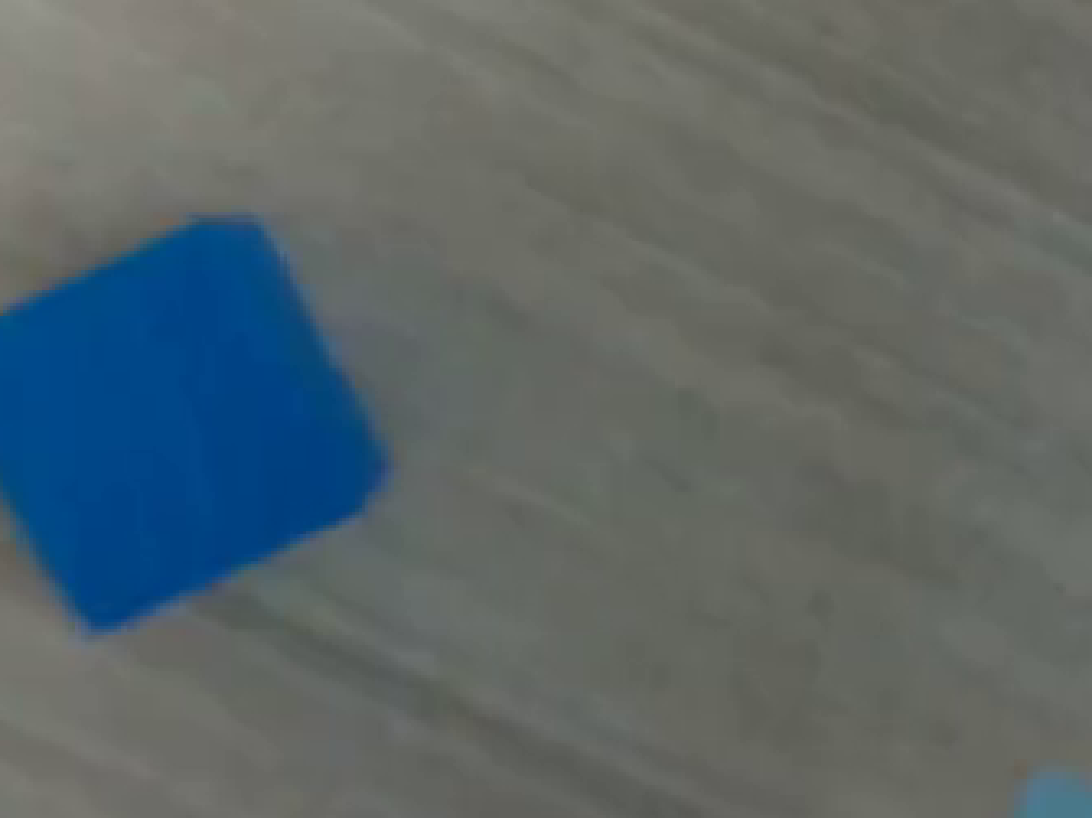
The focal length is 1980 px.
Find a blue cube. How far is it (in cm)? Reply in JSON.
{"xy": [158, 412], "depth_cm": 15.2}
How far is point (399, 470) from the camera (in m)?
0.180
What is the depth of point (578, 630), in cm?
18.3
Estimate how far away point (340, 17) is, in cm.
17.1
